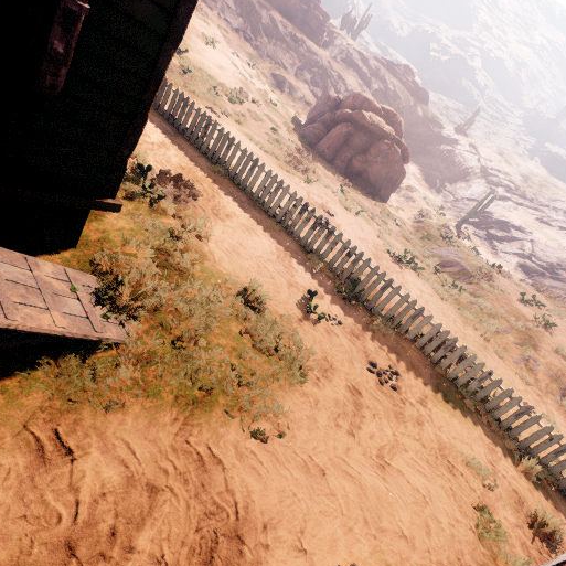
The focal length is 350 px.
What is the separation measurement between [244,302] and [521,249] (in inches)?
1551

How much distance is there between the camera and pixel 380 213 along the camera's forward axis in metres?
21.7

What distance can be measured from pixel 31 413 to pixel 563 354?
16682 millimetres

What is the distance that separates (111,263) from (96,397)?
2053 mm

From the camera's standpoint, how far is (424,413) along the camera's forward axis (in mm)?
6655

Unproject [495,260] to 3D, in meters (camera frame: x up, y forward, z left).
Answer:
(2.15, 33.91, -21.13)

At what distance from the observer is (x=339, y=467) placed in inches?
181

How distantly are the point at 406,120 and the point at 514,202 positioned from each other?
19.7 metres

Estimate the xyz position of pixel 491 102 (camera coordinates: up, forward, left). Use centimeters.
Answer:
(3879, 7432, -4496)

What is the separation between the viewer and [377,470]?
190 inches

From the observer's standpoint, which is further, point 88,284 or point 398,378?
point 398,378

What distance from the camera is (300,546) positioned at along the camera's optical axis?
3.51 meters

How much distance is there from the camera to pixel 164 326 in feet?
15.4

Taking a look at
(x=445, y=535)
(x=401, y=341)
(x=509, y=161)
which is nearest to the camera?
(x=445, y=535)

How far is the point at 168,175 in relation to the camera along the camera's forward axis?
326 inches

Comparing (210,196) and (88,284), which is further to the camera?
(210,196)

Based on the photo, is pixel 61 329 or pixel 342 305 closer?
pixel 61 329

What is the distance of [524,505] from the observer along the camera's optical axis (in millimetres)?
5959

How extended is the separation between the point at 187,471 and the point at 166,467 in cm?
22

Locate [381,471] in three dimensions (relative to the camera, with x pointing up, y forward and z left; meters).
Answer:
(-2.66, 4.86, -1.39)

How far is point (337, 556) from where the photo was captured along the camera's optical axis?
140 inches

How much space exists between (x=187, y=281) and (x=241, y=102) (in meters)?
18.3

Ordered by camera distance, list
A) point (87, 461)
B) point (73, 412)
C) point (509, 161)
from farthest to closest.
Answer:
point (509, 161) > point (73, 412) > point (87, 461)
